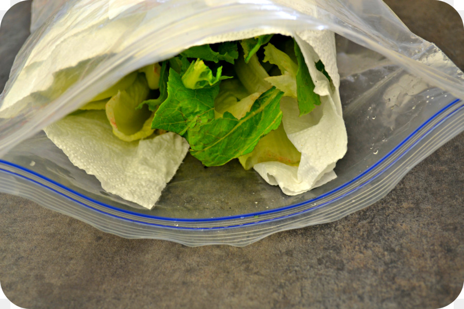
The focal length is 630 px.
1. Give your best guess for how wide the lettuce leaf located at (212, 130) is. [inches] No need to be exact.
Approx. 2 in
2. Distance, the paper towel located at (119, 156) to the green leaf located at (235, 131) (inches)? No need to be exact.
Approx. 3 in
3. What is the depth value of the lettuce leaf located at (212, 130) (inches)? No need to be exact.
Approx. 15 in
